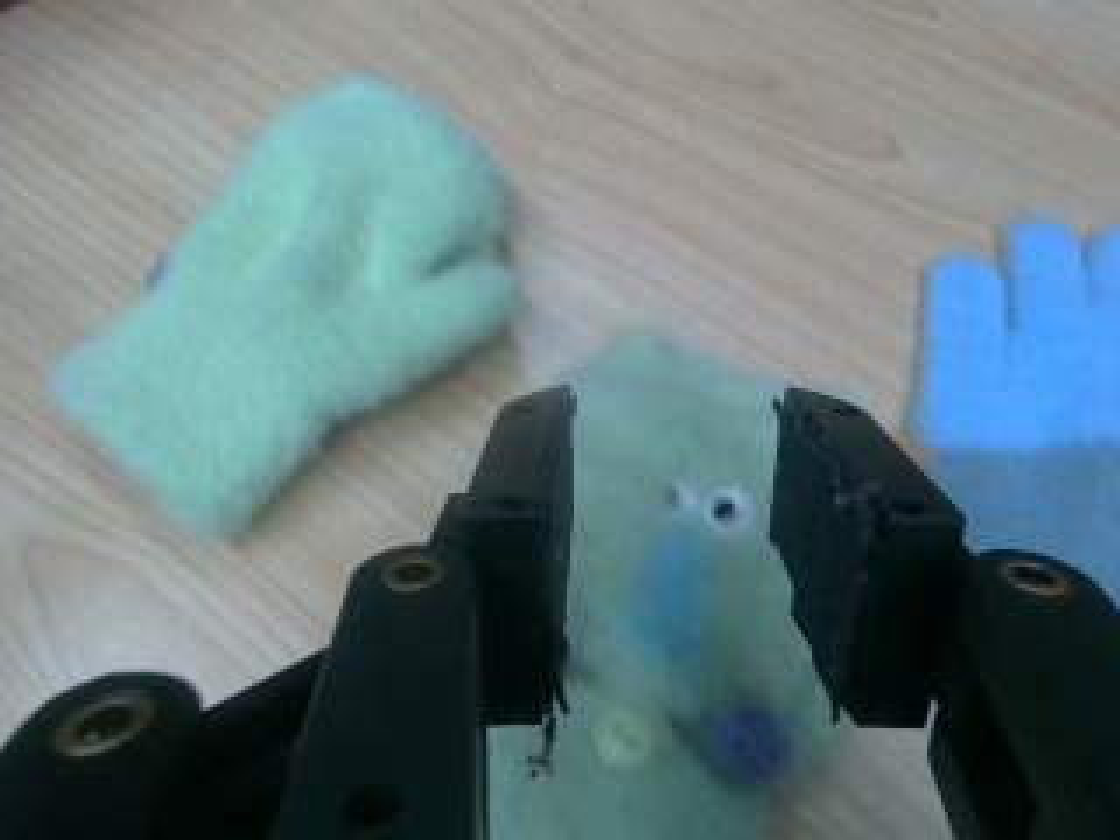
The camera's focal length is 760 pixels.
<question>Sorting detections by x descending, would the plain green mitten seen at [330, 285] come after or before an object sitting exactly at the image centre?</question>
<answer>after</answer>
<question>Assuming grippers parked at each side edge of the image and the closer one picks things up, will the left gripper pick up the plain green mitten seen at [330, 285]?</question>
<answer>yes</answer>
